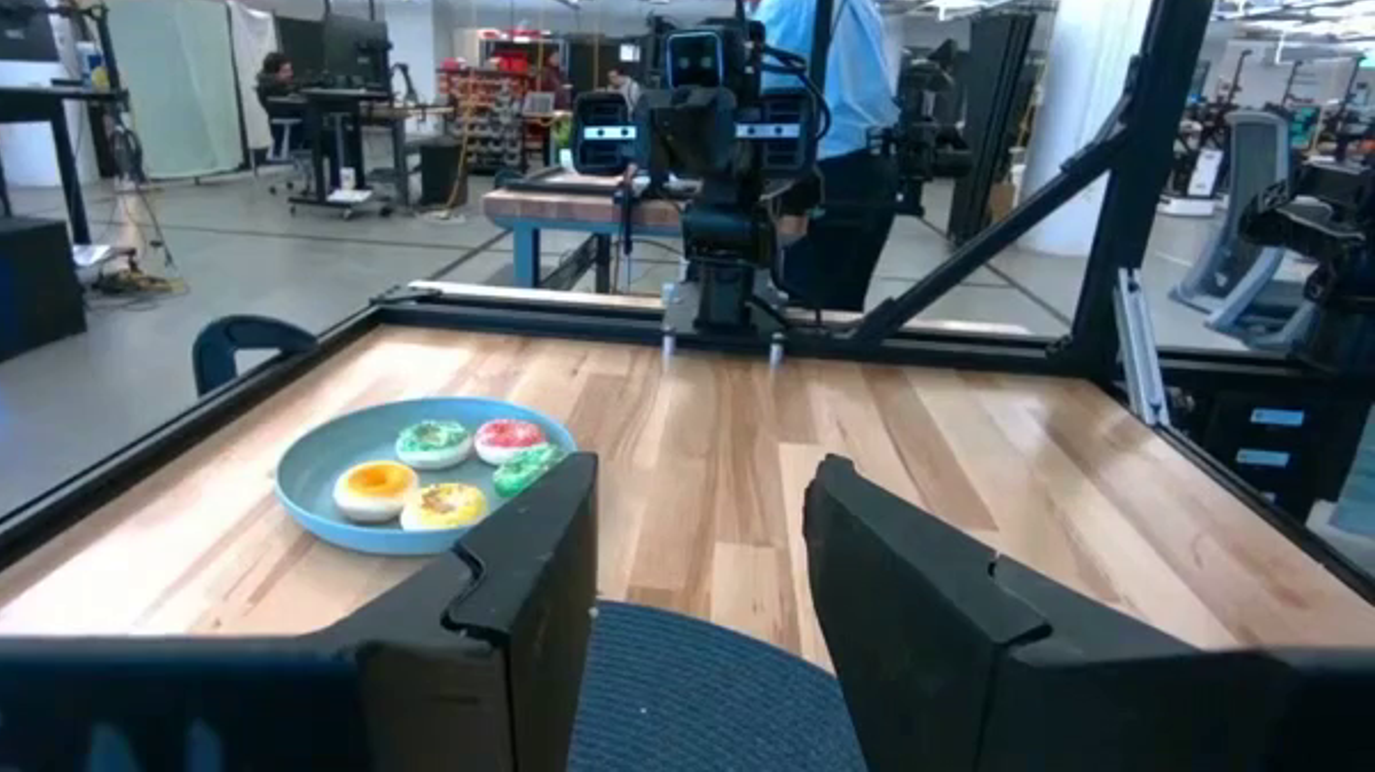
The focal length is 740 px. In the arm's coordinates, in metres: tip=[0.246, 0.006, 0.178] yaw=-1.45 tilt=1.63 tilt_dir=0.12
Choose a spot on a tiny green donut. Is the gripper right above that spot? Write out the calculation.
Tiny green donut: pixel (429, 436)
Spot straight below the gripper: below the picture
Gap right in the picture ≈ -0.156 m
Gap up in the picture ≈ 0.384 m
Picture right, in the arm's axes = (cos(yaw), sin(yaw)) = (cos(-1.45), sin(-1.45)) = (0.121, -0.993)
Picture up, in the arm's axes = (-sin(yaw), cos(yaw)) = (0.993, 0.121)
Move = gap right · picture right + gap up · picture up = -0.156 · (0.121, -0.993) + 0.384 · (0.993, 0.121) = (0.362, 0.201) m
New position = tip + move = (0.246, 0.006) + (0.362, 0.201) = (0.608, 0.207) m
Length of the move = √(0.362² + 0.201²) = 0.414 m
Lined up (within 0.02 m)? 0.414 ≥ 0.02, so no
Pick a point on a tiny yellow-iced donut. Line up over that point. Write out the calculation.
Tiny yellow-iced donut: pixel (450, 505)
Spot straight below the gripper: below the picture
Gap right in the picture ≈ -0.119 m
Gap up in the picture ≈ 0.292 m
Picture right, in the arm's axes = (cos(yaw), sin(yaw)) = (cos(-1.45), sin(-1.45)) = (0.121, -0.993)
Picture up, in the arm's axes = (-sin(yaw), cos(yaw)) = (0.993, 0.121)
Move = gap right · picture right + gap up · picture up = -0.119 · (0.121, -0.993) + 0.292 · (0.993, 0.121) = (0.276, 0.153) m
New position = tip + move = (0.246, 0.006) + (0.276, 0.153) = (0.522, 0.159) m
Length of the move = √(0.276² + 0.153²) = 0.316 m
Lined up before moving (within 0.02 m)? 0.316 ≥ 0.02, so no
